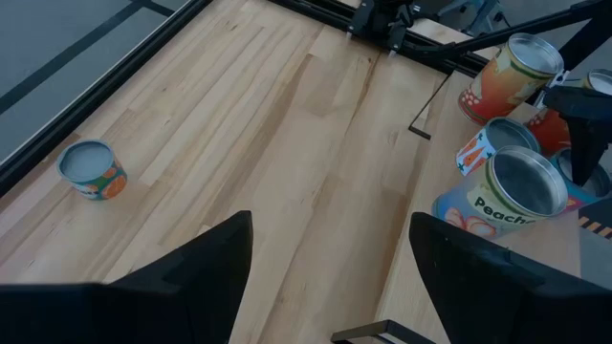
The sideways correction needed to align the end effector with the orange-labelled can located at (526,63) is 23.8 centimeters right.
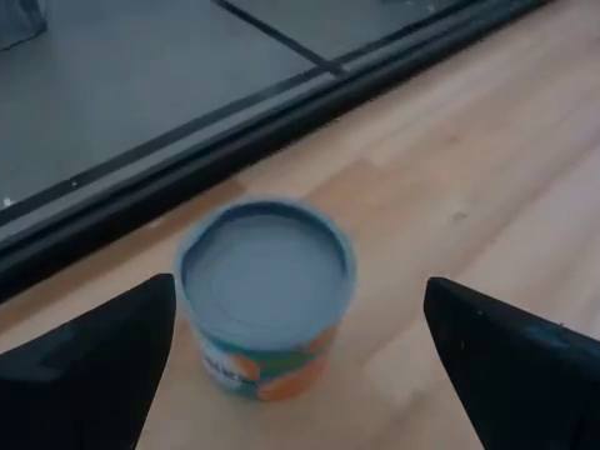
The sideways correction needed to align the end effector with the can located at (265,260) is 1.3 centimeters left.
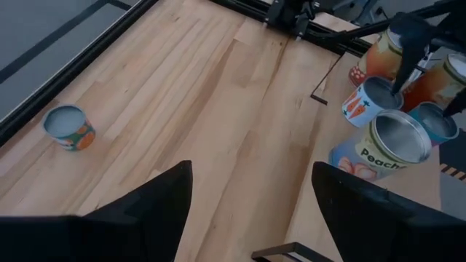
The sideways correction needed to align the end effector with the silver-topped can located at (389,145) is 16.2 centimeters right.
